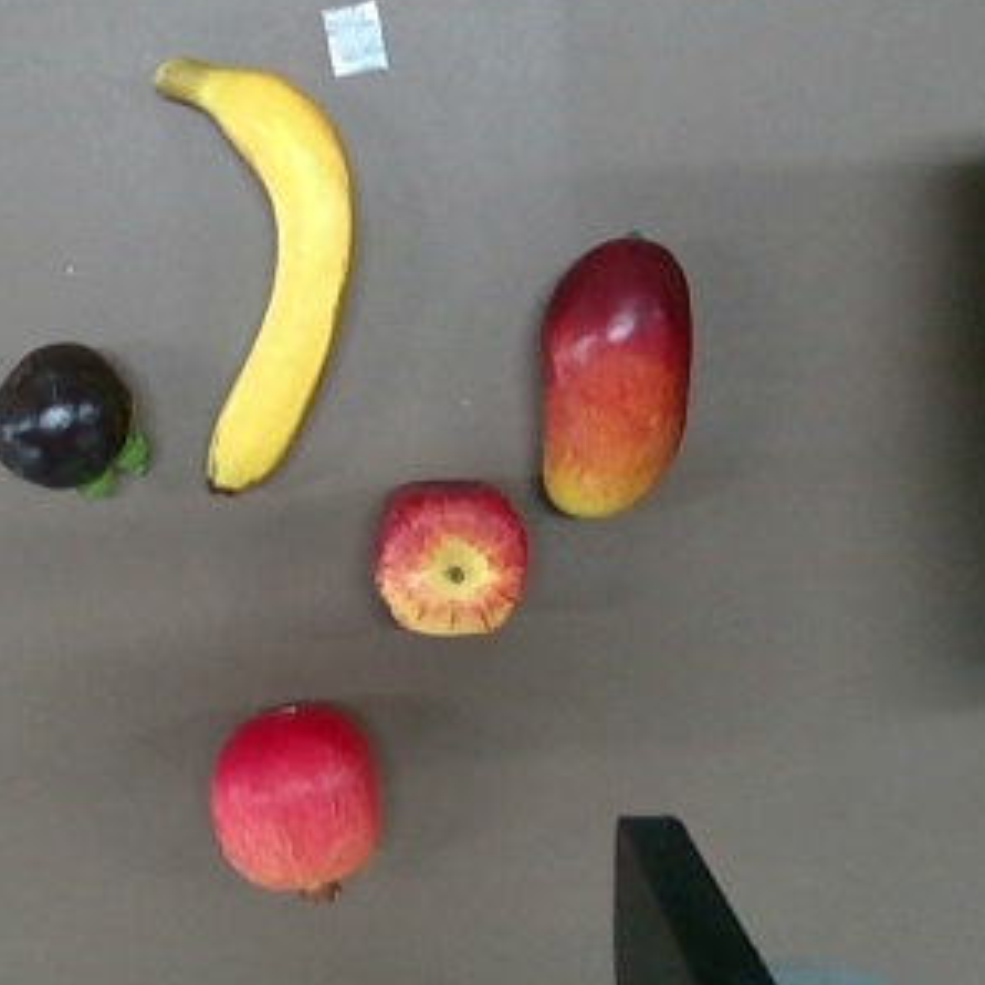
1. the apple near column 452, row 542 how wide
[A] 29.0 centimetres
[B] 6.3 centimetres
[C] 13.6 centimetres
[B]
